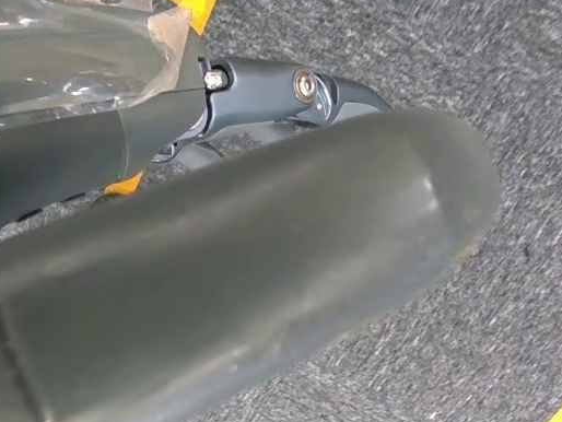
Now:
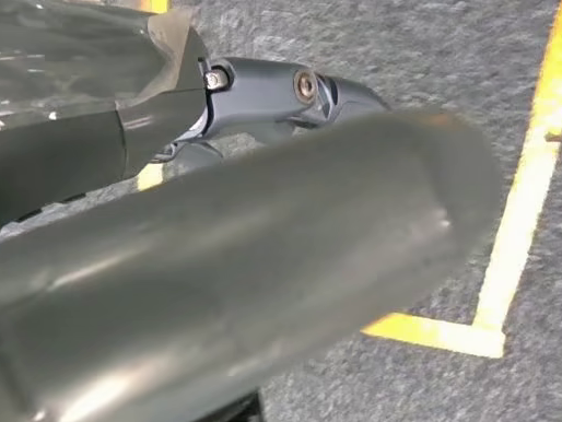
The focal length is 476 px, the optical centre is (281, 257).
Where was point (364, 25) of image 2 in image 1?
[324, 55]
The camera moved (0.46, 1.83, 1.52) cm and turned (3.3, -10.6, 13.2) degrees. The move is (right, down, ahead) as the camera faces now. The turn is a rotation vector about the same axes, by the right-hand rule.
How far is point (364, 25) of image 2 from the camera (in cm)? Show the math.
In image 1: (324, 55)
Lens distortion: small
Without the rotation = (324, 55) rotated by (-3.3, 10.6, -13.2) degrees = (367, 67)
Disparity in y = 67 − 25 = 42 px
Pixels from centre = 67 − 257 = -190 px
Depth = (focal length × move down − pixels from centre × move ahead) / disparity = (476 × 1.83 − (-190) × 1.52) / 42 = (871.08 − (-288.8)) / 42 = 1159.88 / 42 = 27.6 cm
